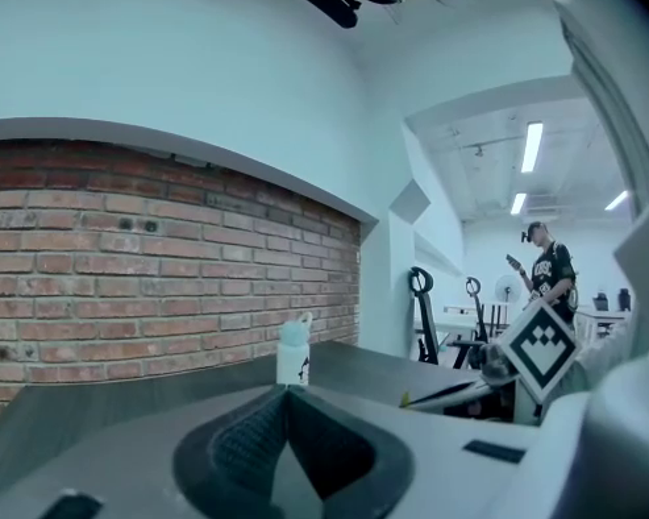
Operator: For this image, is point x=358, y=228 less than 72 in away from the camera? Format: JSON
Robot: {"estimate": true}
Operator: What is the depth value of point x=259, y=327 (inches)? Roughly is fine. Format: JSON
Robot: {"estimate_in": 26}
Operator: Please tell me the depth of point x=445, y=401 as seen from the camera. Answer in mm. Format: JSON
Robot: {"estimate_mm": 151}
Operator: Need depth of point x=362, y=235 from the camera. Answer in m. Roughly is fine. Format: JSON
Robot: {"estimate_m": 1.20}
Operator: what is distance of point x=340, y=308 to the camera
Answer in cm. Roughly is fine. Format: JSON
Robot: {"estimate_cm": 102}
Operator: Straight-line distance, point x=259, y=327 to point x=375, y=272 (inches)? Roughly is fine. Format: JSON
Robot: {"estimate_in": 29}
